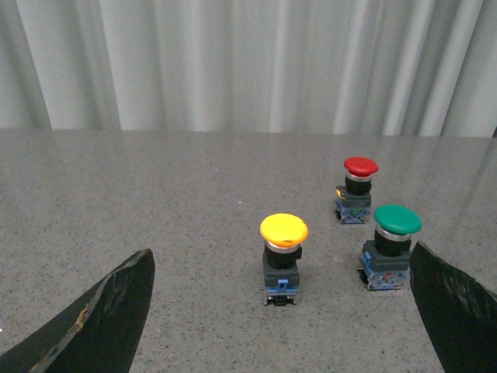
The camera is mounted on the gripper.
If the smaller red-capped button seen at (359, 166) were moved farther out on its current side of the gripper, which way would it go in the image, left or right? right
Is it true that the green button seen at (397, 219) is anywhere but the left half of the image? yes
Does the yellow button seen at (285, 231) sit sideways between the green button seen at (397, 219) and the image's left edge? yes
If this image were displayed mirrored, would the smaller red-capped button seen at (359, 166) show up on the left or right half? left
